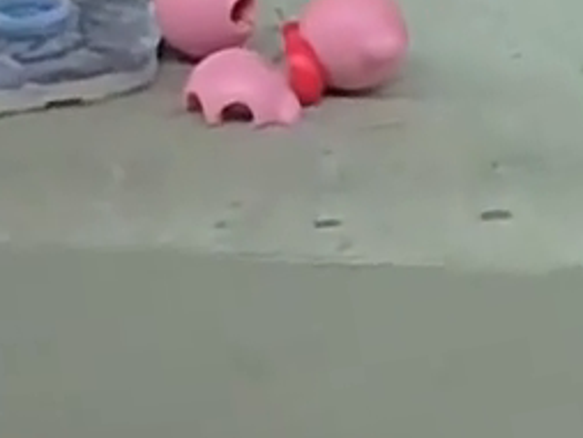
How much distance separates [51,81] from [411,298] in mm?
121

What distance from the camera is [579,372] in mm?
304

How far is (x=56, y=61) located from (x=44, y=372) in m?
0.096

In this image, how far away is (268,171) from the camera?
1.080ft

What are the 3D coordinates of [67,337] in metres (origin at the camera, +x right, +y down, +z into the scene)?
(-0.052, 0.028, 0.312)

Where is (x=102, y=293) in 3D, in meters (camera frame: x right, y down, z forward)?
(-0.043, 0.017, 0.306)

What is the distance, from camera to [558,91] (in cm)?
37.2

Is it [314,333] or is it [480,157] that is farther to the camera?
[480,157]

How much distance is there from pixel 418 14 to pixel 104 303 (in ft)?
0.572

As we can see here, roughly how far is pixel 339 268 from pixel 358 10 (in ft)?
0.306

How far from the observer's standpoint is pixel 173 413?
0.320m

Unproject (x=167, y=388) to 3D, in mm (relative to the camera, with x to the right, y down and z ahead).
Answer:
(-29, 40, 317)

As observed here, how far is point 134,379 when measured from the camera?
1.038 feet

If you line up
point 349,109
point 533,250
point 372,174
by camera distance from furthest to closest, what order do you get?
point 349,109
point 372,174
point 533,250

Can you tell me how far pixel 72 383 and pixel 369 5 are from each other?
13.0cm

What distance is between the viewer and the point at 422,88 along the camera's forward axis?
37.8cm

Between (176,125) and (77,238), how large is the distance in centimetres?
5.7

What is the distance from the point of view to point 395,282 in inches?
11.69

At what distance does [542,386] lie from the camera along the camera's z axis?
1.004 ft

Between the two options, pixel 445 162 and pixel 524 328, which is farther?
pixel 445 162

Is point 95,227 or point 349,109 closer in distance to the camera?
point 95,227

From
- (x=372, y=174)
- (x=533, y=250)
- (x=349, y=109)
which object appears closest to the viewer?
(x=533, y=250)

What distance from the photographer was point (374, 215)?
1.021ft
